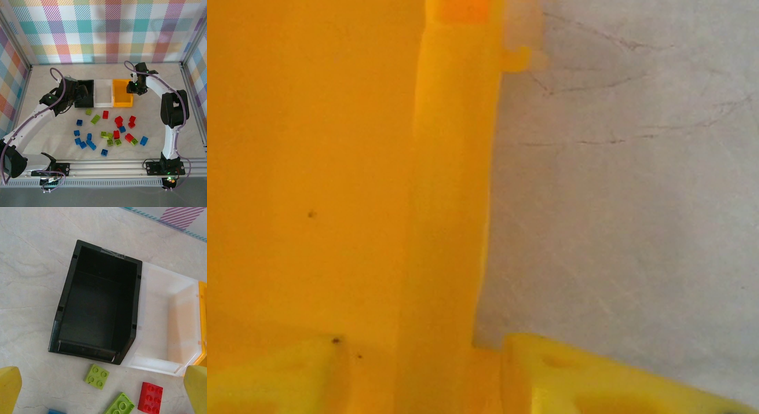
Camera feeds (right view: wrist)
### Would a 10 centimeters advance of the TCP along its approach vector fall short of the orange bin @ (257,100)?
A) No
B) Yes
A

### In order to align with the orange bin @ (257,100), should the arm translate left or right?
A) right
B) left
B

